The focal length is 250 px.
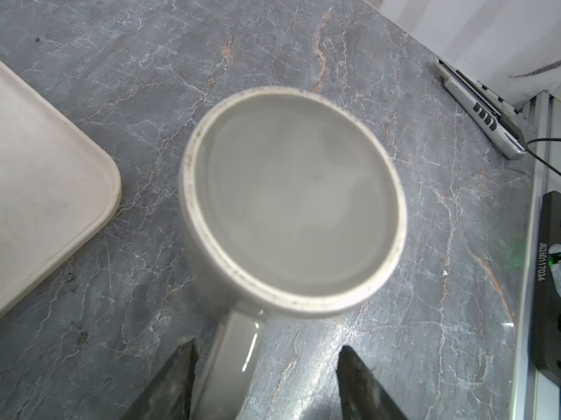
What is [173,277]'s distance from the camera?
16.2 centimetres

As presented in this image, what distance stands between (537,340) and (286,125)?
0.941ft

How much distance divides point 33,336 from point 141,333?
0.179ft

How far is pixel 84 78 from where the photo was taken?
0.646 feet

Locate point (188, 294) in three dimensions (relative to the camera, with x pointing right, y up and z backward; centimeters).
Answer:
(-6.0, -5.2, -16.0)

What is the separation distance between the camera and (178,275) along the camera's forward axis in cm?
16.3

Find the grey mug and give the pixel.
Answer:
(291, 199)

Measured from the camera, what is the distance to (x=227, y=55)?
25.6 cm

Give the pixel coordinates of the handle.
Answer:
(232, 371)

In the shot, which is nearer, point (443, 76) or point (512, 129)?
point (512, 129)

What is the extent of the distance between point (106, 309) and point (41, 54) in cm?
20.2

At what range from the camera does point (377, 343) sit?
0.187m

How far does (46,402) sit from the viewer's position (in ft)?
0.398

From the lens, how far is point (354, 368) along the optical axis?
7.8cm

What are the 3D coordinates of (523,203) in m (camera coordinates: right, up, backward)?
(0.275, 0.007, -0.302)

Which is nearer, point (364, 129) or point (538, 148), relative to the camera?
point (364, 129)

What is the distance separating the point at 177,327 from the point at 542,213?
15.43 inches

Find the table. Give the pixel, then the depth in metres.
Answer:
(287, 41), 0.293 metres

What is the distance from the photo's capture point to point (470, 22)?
0.413 metres

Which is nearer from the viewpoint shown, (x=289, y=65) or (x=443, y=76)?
(x=289, y=65)
